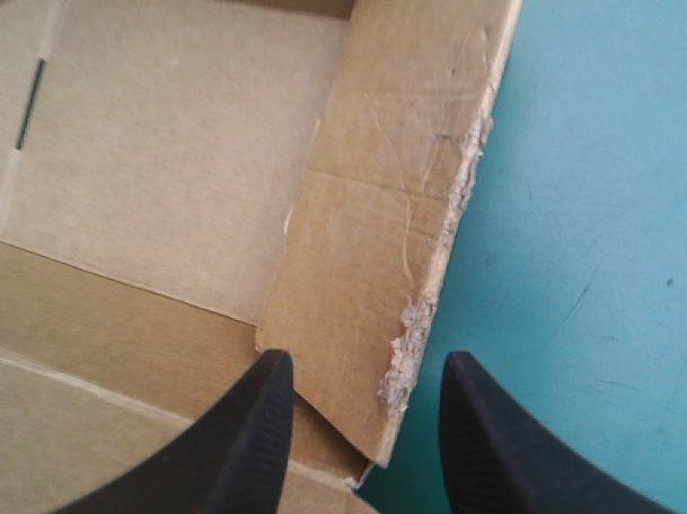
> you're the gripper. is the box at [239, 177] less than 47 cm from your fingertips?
yes
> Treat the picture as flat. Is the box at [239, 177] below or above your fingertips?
above
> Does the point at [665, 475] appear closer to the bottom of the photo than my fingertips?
yes
